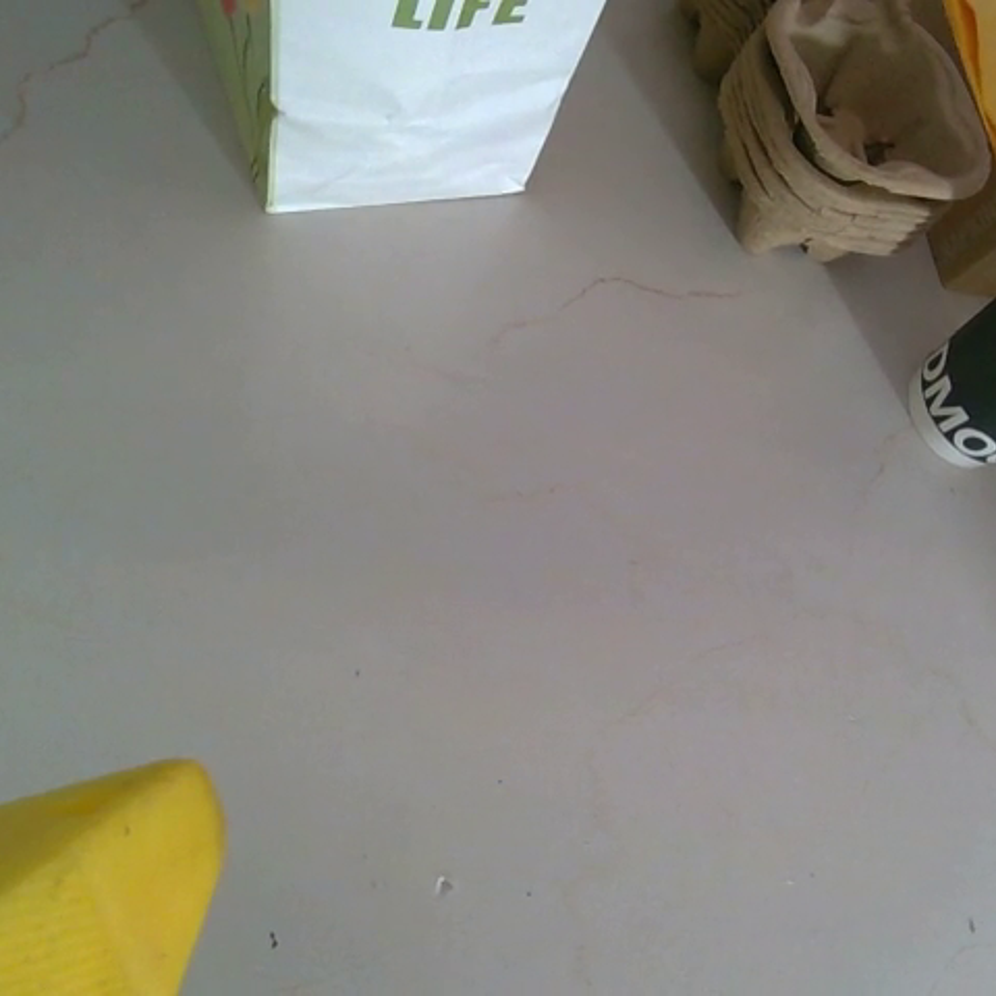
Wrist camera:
Along where the gripper points, the separation between its tips and the white paper bag at pixel <368, 102> is 23.1 cm.
The gripper is lined up with the white paper bag at pixel <368, 102> once it moves 8.4 cm to the left and 7.3 cm up.
